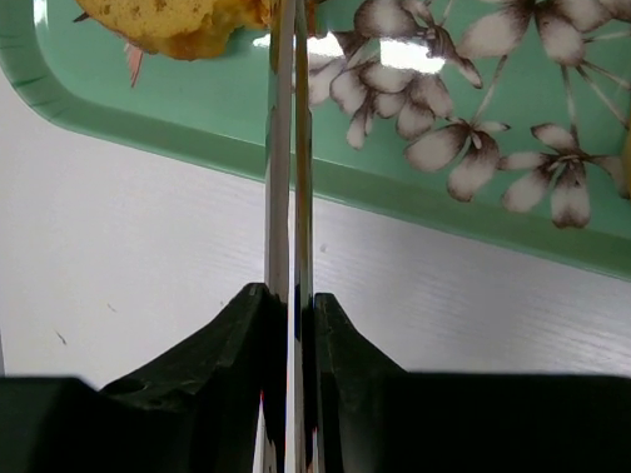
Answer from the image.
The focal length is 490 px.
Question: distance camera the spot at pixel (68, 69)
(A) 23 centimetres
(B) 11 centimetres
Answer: (A) 23 centimetres

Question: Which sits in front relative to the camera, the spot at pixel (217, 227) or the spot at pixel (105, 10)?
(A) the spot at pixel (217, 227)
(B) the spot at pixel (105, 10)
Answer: (B) the spot at pixel (105, 10)

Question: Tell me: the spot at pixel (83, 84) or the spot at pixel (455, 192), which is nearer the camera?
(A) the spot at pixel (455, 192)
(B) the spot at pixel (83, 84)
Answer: (A) the spot at pixel (455, 192)

